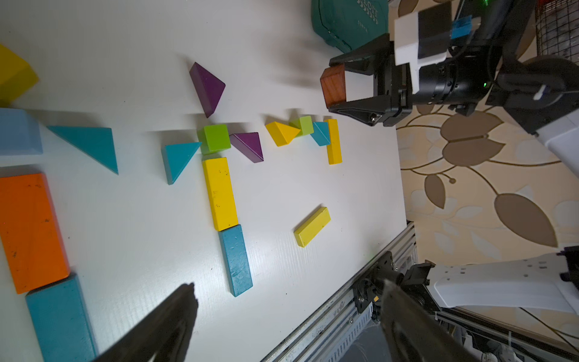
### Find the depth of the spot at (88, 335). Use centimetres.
about 18.7 cm

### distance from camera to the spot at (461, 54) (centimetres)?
about 26.0 cm

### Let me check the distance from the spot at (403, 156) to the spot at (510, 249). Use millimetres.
about 372 mm

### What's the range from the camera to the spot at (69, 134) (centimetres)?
about 17.4 cm

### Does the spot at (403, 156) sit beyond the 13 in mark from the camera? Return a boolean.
true

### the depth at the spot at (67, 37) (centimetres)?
about 19.4 cm

